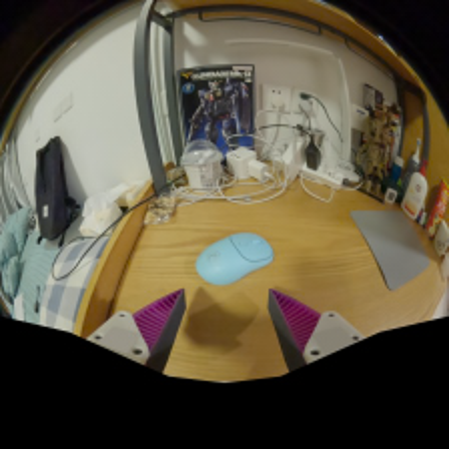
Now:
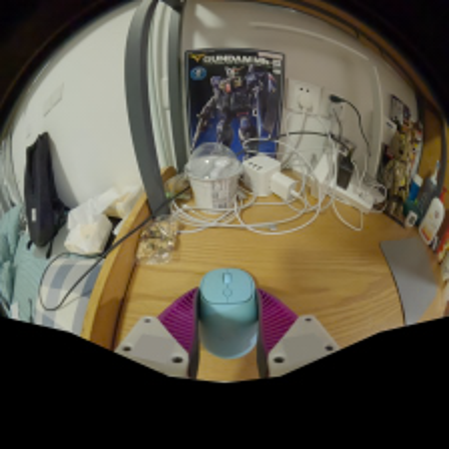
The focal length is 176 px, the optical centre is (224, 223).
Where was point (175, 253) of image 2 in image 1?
[173, 218]
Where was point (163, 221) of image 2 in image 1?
[164, 197]
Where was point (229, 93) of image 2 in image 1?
[212, 101]
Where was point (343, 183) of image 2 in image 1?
[312, 165]
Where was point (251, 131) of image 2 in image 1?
[231, 129]
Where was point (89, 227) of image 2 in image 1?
[102, 212]
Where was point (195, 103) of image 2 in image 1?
[187, 111]
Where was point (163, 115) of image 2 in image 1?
[163, 121]
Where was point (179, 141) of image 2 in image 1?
[177, 141]
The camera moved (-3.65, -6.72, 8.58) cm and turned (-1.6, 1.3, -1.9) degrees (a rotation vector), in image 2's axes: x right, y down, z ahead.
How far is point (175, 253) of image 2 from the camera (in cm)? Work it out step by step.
Match in image 1: (173, 218)
Lens distortion: small
Corrected for the turn = (173, 218) rotated by (1.6, -1.3, 1.9) degrees = (169, 211)
Disparity in y = 211 - 253 = -42 px
Pixels from centre = 211 - 223 = -12 px
Depth = (focal length · move down - pixels from centre · move ahead) / disparity = (176 · (-6.72) - (-12) · 8.58) / (-42) = (-1182.72 - (-102.96)) / (-42) = -1079.76 / (-42) = 25.7 cm
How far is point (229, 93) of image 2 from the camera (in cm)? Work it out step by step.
Match in image 1: (212, 101)
Lens distortion: too large to triangulate
Depth by eye ≈ 26.5 cm
